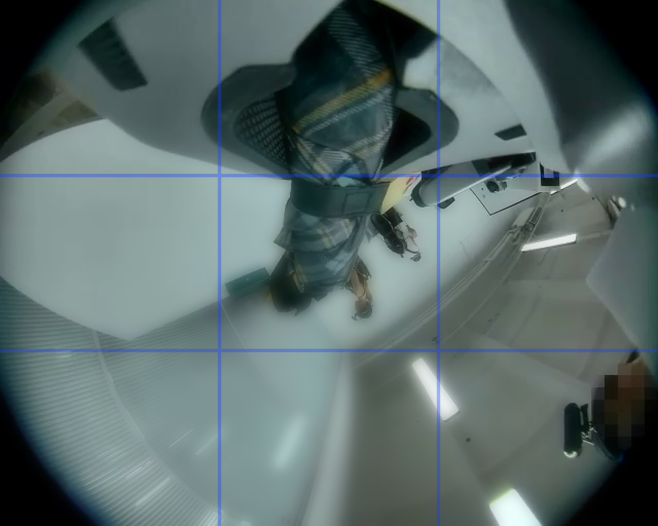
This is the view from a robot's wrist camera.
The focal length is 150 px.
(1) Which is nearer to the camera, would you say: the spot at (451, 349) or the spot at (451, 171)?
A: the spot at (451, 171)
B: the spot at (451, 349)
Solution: A: the spot at (451, 171)
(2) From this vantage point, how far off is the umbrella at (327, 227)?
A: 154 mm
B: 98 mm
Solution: B: 98 mm
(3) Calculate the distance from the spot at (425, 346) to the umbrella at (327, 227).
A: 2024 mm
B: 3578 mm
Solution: B: 3578 mm
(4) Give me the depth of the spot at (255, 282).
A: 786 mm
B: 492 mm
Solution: A: 786 mm
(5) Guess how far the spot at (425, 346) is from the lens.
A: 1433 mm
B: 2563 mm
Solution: B: 2563 mm
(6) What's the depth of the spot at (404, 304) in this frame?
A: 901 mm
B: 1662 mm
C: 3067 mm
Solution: C: 3067 mm
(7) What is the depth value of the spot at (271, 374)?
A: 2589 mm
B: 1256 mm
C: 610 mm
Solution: B: 1256 mm
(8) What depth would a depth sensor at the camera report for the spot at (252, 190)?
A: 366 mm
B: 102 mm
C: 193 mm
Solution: A: 366 mm
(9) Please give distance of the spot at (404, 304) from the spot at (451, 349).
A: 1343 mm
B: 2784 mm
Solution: A: 1343 mm
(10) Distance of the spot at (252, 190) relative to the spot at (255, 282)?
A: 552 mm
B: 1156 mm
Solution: A: 552 mm
